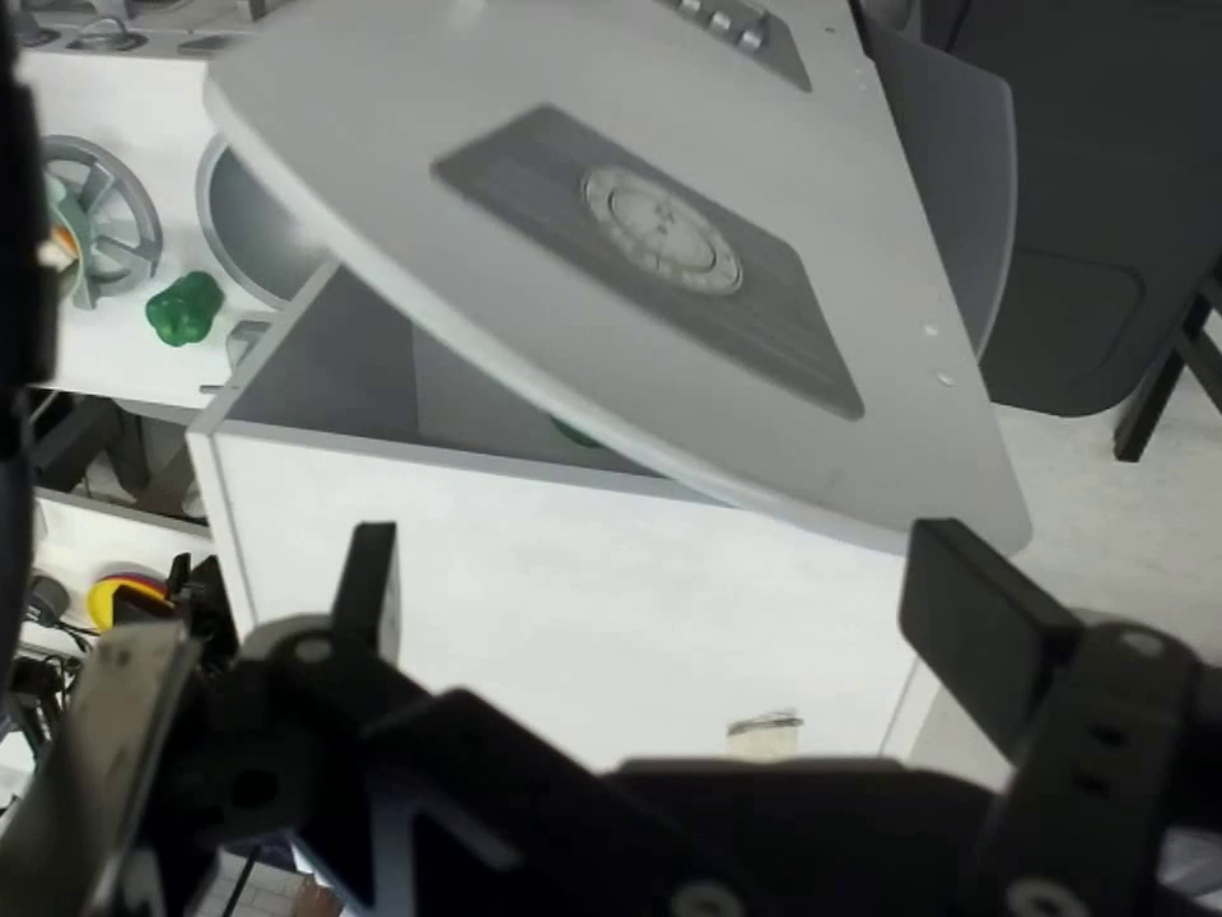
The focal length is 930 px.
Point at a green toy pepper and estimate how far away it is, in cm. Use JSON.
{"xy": [180, 310], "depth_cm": 69.6}
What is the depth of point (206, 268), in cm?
73.1
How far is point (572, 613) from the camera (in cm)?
32.7
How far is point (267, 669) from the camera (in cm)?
11.2
